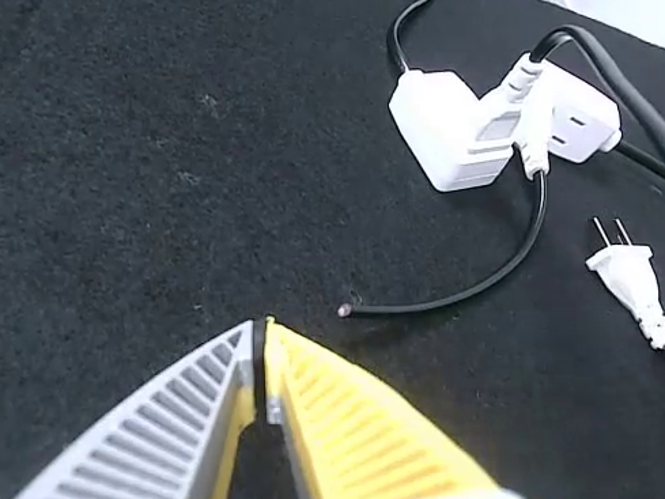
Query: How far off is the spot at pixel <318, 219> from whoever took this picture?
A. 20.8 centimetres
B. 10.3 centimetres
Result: A.
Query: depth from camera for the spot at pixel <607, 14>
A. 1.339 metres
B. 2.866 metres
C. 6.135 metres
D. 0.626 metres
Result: A.
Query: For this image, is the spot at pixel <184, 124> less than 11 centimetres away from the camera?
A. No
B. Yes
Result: A.
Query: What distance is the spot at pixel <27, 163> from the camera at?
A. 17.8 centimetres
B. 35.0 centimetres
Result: A.
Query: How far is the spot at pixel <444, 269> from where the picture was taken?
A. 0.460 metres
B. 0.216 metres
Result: B.
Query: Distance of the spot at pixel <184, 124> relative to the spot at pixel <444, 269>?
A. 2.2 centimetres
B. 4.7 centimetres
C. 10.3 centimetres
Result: C.
